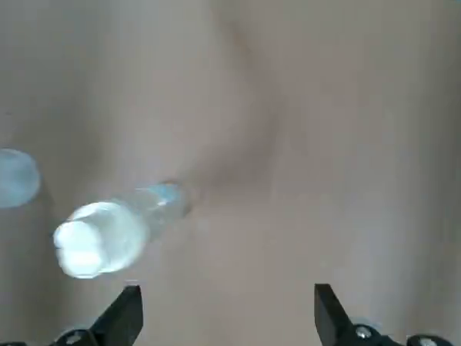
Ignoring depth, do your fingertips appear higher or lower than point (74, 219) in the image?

lower

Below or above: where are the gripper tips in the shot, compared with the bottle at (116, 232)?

below

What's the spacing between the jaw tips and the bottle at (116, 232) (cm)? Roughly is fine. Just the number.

15

